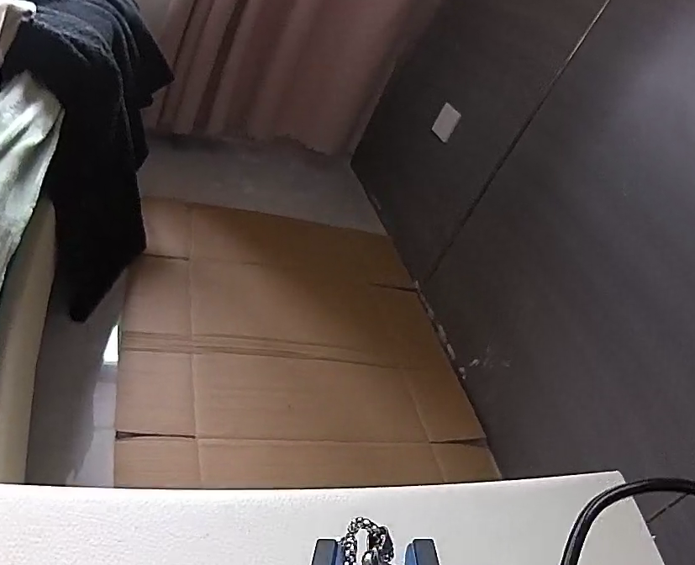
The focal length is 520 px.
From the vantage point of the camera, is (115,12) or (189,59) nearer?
(115,12)

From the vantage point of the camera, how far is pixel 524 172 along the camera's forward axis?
99.6cm

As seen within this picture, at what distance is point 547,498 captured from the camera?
0.953ft

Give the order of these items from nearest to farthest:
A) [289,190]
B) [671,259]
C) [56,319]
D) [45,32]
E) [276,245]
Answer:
[45,32]
[671,259]
[56,319]
[276,245]
[289,190]

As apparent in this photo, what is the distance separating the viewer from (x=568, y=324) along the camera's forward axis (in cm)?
83.2

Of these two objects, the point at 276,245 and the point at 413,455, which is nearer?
the point at 413,455

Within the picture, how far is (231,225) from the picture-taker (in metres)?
1.22

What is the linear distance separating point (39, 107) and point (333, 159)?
1.28 m

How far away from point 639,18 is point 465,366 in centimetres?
80.9

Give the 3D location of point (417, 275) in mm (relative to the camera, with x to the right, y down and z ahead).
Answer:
(173, -20, 1292)

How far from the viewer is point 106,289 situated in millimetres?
894

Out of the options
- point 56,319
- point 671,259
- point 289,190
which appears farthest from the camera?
point 289,190

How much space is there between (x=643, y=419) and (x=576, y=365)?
160 millimetres

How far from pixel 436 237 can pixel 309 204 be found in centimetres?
38.5

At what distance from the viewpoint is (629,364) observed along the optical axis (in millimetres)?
702

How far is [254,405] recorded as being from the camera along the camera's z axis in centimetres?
82.5

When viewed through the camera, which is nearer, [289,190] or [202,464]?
[202,464]

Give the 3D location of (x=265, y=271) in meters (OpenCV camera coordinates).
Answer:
(-0.178, -0.028, 1.122)

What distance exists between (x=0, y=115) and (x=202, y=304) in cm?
59.9

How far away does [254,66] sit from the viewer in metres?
1.38

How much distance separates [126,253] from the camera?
938 mm

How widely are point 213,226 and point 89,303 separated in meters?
0.40

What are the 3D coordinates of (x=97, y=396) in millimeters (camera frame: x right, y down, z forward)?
(-393, 158, 731)
